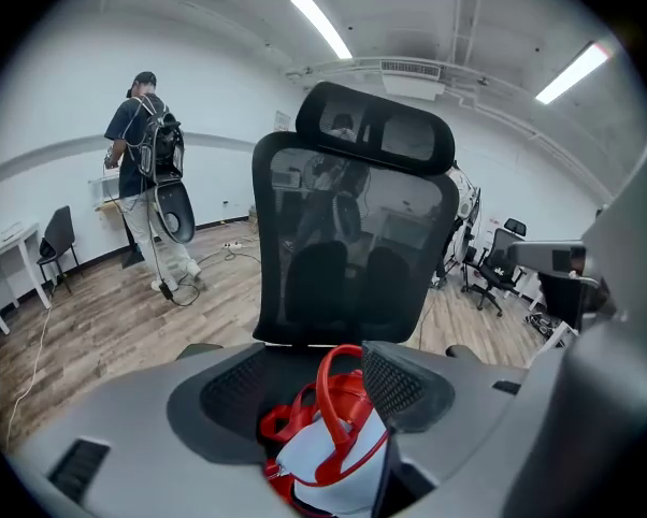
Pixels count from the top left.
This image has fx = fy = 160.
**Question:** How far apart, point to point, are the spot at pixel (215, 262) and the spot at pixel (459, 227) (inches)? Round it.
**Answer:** 108

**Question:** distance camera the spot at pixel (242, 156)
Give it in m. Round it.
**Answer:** 2.43

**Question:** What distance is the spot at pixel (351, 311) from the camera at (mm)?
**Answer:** 400

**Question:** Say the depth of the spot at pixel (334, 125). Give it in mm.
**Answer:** 279

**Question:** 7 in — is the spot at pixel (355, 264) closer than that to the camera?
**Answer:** No.

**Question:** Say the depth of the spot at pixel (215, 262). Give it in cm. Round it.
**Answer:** 157

